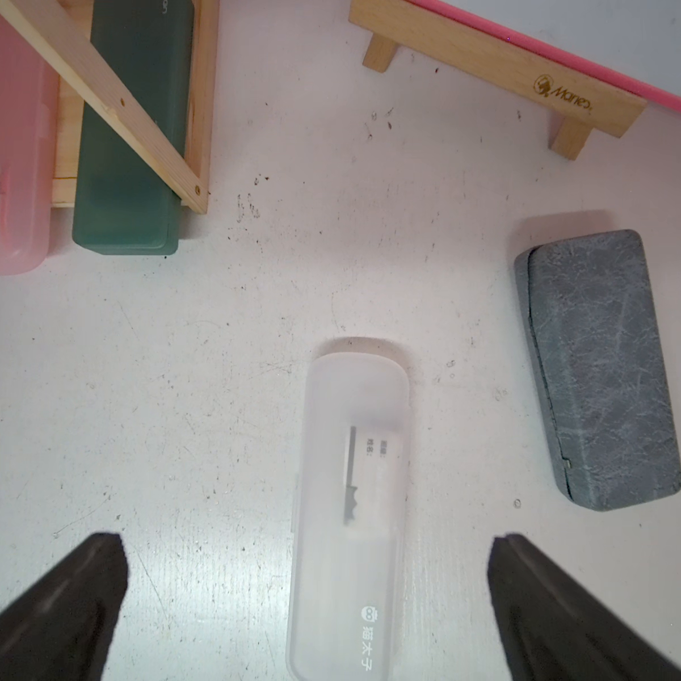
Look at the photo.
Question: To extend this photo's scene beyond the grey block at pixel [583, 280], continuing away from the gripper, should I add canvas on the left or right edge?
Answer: right

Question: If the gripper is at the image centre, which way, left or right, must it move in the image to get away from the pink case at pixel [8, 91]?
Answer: right

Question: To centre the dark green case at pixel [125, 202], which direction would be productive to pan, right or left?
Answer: left

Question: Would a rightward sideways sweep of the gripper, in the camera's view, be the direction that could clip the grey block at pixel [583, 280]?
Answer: yes

